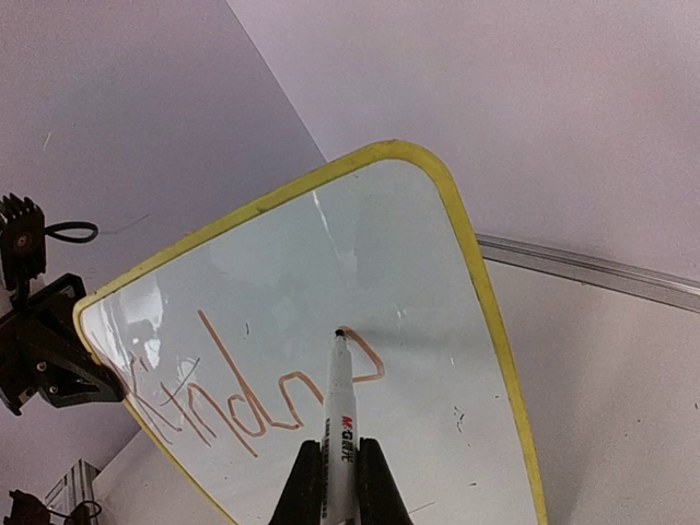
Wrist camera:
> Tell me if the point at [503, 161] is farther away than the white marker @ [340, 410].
yes
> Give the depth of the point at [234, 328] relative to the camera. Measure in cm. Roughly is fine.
Its depth is about 15 centimeters.
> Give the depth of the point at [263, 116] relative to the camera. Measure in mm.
The point at [263, 116] sits about 636 millimeters away.
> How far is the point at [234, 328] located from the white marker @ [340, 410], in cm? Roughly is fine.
It's about 7 centimeters.
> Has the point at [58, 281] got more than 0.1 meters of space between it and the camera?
yes
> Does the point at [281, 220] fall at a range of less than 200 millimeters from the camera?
yes
